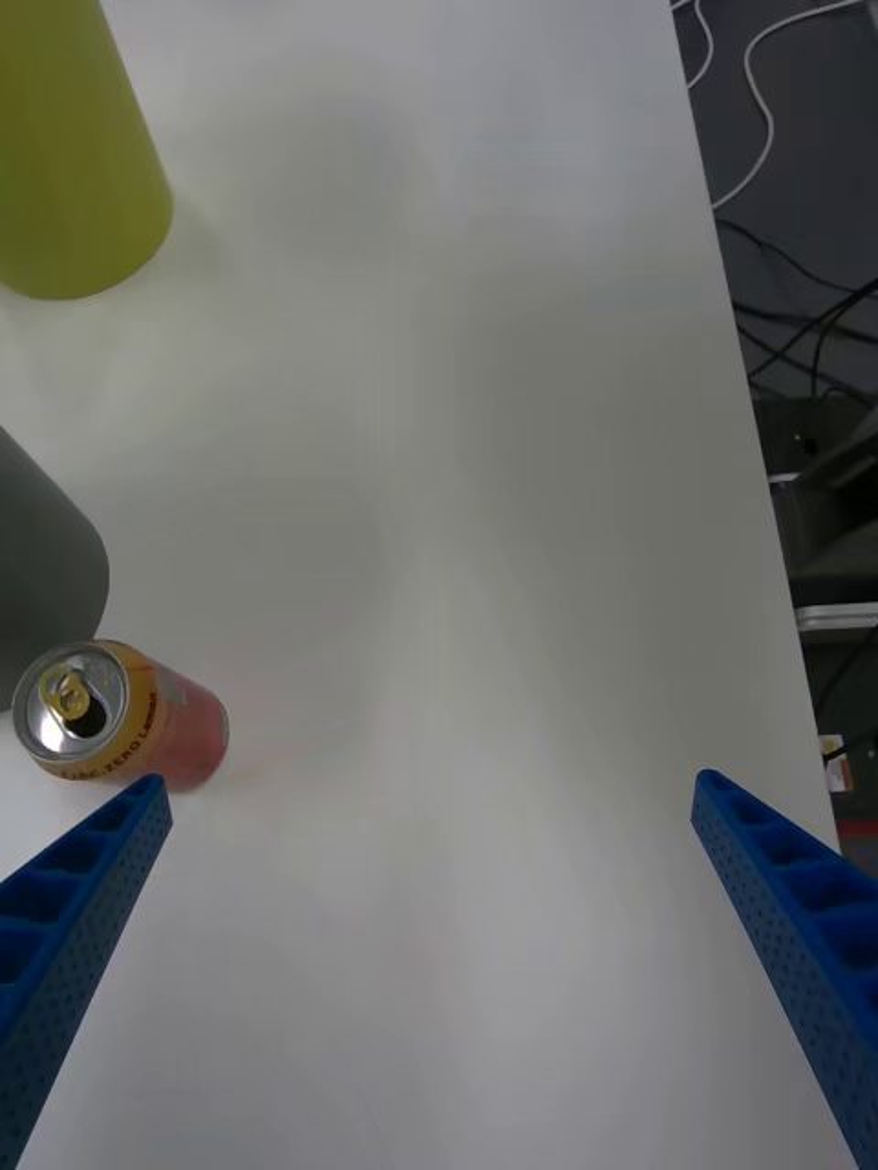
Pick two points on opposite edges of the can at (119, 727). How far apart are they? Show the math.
Physical size ≈ 6.0 cm
Endpoints: (115, 778), (126, 646)
Size in pixels = √((126 - 115)² + (778 - 646)²) = 132 px
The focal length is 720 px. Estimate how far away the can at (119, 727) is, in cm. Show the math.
Distance from the camera = focal length × physical size / size in pixels = 720 × 6.0 / 132 = 32.7 cm
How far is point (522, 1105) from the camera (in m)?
0.363
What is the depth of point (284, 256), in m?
0.558
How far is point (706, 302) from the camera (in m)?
0.523
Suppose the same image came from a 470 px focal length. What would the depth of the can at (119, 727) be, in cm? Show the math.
Distance from the camera = focal length × physical size / size in pixels = 470 × 6.0 / 132 = 21.4 cm
